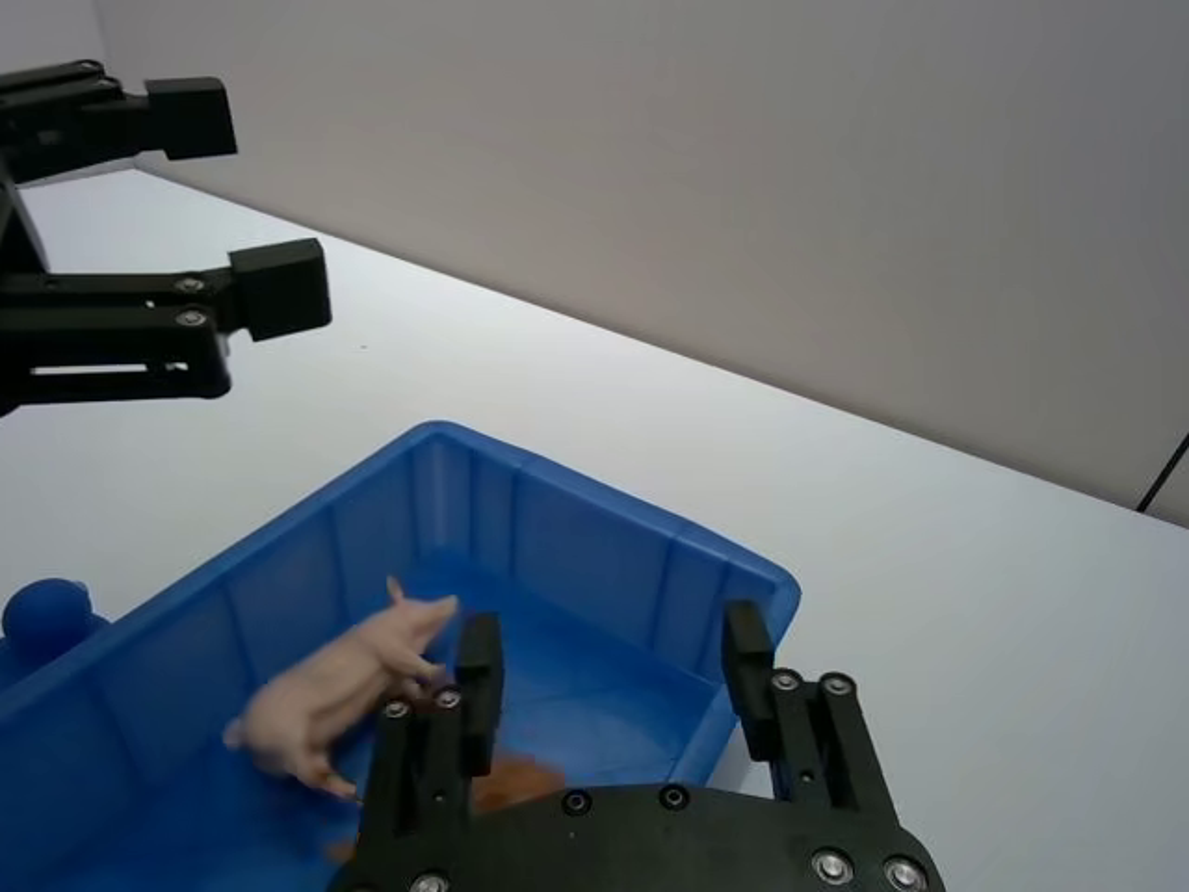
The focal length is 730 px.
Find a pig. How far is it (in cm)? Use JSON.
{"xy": [311, 705], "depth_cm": 24.8}
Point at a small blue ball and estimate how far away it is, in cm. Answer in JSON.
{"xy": [47, 614], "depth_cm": 27.3}
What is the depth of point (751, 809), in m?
0.11
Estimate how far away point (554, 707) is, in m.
0.30
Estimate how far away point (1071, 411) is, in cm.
44.9
